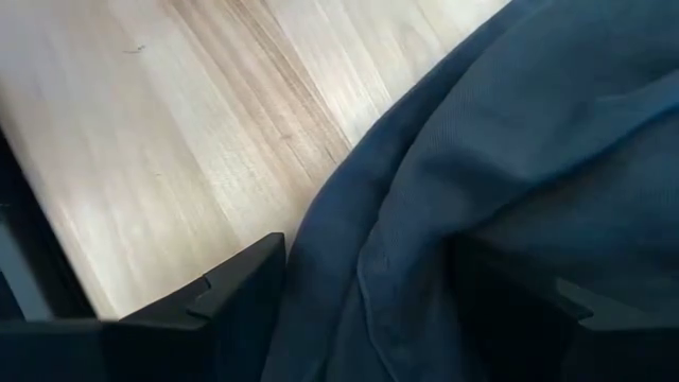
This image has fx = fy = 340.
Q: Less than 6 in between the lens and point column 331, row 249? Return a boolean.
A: true
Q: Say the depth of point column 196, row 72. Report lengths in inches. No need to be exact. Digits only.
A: 4
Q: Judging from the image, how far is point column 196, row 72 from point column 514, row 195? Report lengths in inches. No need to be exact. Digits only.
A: 4
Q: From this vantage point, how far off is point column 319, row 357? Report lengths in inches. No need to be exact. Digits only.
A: 4
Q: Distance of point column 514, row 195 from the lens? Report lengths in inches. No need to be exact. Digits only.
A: 4
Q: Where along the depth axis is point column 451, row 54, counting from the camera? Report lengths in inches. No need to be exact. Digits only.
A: 4
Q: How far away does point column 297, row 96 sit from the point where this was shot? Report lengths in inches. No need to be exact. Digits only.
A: 4
